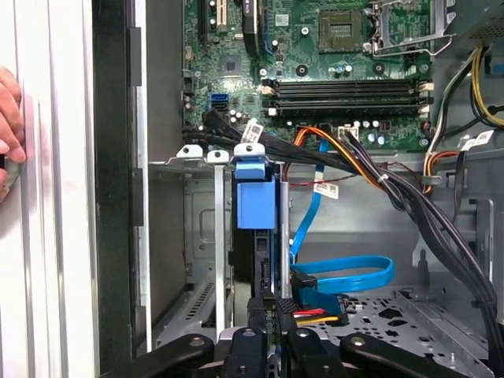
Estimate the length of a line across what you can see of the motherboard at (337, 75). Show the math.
Actual size ~ 24.3 cm
Opposite edges: (184, 75), (430, 75)
Apparent size = 430 - 184 = 246 px
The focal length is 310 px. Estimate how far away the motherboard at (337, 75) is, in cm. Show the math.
Distance = focal length * actual size / apparent size = 310 * 24.3 / 246 = 30.6 cm
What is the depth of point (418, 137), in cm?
30.6
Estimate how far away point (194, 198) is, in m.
0.335
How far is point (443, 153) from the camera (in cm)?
27.9
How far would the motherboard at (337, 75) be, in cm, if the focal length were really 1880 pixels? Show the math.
Distance = focal length * actual size / apparent size = 1880 * 24.3 / 246 = 185.7 cm
